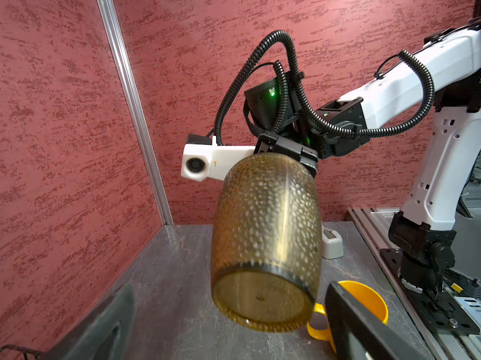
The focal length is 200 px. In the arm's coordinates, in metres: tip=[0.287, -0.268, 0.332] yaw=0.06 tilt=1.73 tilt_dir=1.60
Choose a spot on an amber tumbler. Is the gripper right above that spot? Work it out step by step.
Amber tumbler: at (266, 239)
Where the gripper would land: (229, 292)
Error right in the image ≈ 0.021 m
Error up in the image ≈ 0.005 m
Image right, in the arm's axes = (cos(yaw), sin(yaw)) = (cos(0.06), sin(0.06)) = (0.998, 0.060)
Image up, in the arm's axes = (-sin(yaw), cos(yaw)) = (-0.060, 0.998)
Move = error right · image right + error up · image up = 0.021 · (0.998, 0.060) + 0.005 · (-0.060, 0.998) = (0.021, 0.006) m
New position = tip + move = (0.287, -0.268) + (0.021, 0.006) = (0.308, -0.262) m
Length of the move = √(0.021² + 0.006²) = 0.022 m
Lined up (within 0.02 m)? 0.022 ≥ 0.02, so no
